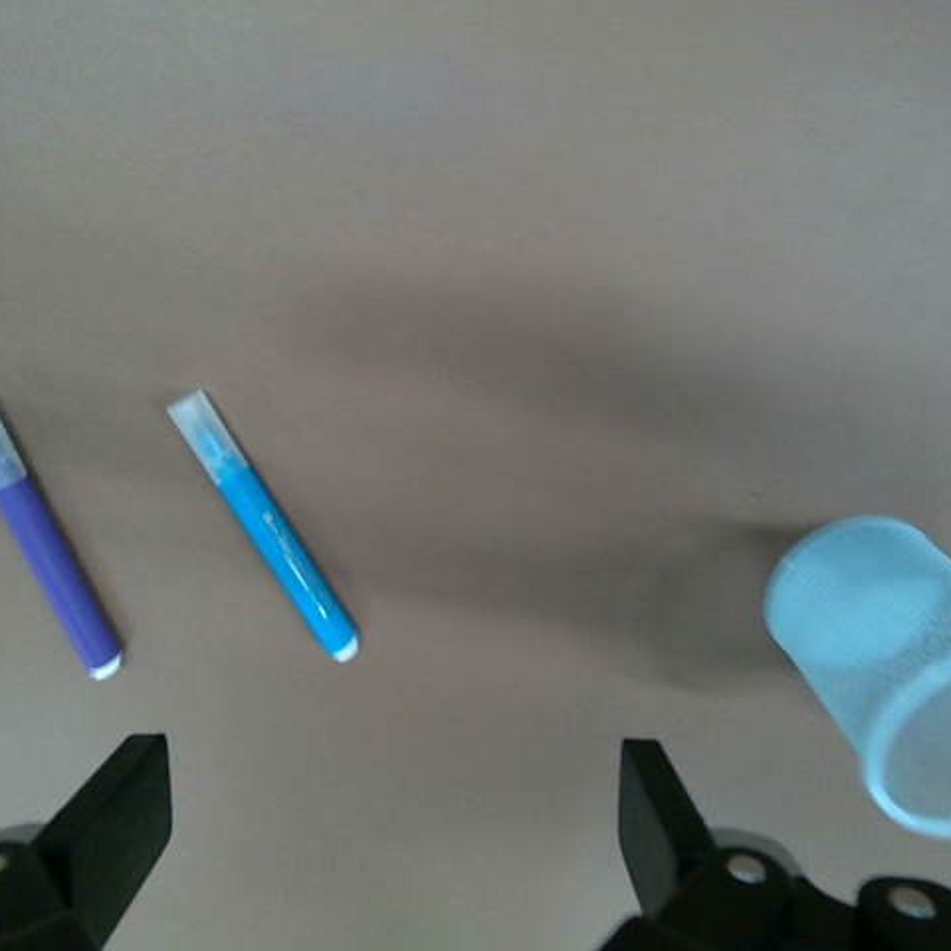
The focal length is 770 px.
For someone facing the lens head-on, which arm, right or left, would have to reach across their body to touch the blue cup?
right
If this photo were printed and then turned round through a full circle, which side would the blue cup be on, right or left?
right
